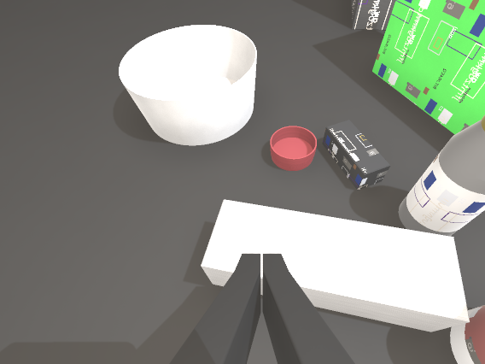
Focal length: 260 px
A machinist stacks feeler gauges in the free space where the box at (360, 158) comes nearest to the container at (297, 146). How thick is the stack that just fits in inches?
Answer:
0.5 inches
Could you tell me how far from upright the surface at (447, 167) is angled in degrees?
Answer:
0 deg
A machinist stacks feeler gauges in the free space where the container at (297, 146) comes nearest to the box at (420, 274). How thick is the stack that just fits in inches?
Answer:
2.6 inches
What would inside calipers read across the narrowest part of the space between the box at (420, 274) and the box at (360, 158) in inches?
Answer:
2.2 inches
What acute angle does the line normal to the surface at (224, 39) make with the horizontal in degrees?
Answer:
6 deg
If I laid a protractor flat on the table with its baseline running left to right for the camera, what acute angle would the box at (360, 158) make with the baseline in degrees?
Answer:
70 deg
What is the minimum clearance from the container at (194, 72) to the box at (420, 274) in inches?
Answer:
3.8 inches
